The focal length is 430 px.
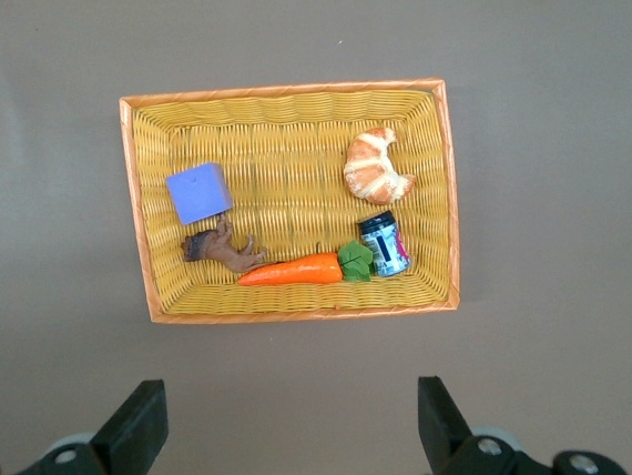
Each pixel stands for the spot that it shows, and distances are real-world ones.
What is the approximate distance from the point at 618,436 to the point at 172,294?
66.0cm

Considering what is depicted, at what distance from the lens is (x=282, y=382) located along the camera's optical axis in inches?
24.05

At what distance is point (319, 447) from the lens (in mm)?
621

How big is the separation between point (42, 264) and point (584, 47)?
2.593 ft

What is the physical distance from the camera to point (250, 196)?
57.5 centimetres

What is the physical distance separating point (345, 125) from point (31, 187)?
17.13 inches

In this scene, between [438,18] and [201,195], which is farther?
[438,18]

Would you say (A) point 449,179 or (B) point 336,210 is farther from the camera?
(B) point 336,210

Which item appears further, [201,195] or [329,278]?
[329,278]

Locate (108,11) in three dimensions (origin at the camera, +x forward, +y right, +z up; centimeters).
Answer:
(55.8, -27.4, 29.8)

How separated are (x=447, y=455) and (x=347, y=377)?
0.514 metres

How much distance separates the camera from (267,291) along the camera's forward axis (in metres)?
0.578

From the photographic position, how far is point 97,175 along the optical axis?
1.910 ft

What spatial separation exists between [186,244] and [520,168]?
0.457 m

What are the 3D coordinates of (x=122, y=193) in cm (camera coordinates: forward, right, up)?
(58.4, -26.3, 6.0)

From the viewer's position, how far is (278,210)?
0.579 metres

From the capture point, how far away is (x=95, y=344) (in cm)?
60.9

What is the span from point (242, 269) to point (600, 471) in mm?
507

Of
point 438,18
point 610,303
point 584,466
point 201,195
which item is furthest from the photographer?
point 610,303

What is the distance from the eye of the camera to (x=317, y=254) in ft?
1.896

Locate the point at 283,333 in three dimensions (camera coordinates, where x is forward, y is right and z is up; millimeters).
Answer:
(603, -45, -134)

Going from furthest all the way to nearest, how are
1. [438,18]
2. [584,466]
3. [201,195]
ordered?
[438,18], [201,195], [584,466]

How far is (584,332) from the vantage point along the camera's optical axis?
596 mm
